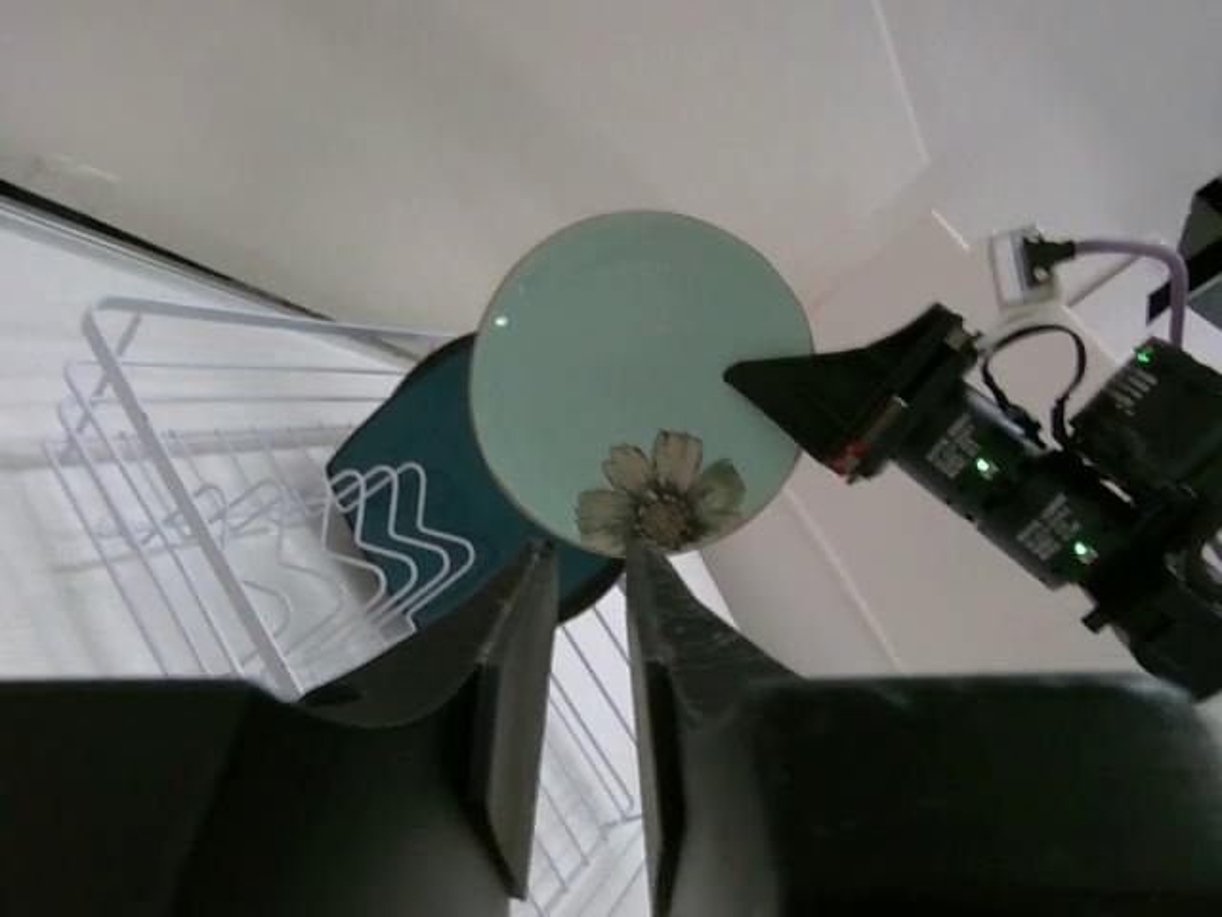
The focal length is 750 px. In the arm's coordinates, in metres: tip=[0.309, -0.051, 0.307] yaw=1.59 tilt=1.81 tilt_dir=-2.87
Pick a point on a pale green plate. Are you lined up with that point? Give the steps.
Pale green plate: pixel (613, 430)
Where the gripper would land if it went straight down: below the picture
Gap right in the picture ≈ 0.085 m
Gap up in the picture ≈ 0.262 m
Picture right, in the arm's axes = (cos(yaw), sin(yaw)) = (cos(1.59), sin(1.59)) = (-0.019, 1.000)
Picture up, in the arm's axes = (-sin(yaw), cos(yaw)) = (-1.000, -0.019)
Move = gap right * picture right + gap up * picture up = 0.085 * (-0.019, 1.000) + 0.262 * (-1.000, -0.019) = (-0.264, 0.080) m
Goal = tip + move = (0.309, -0.051) + (-0.264, 0.080) = (0.045, 0.029) m
Distance to move = sqrt((-0.264)^2 + 0.080^2) = 0.276 m
Lined up (within 0.02 m)? 0.276 >= 0.02, so no
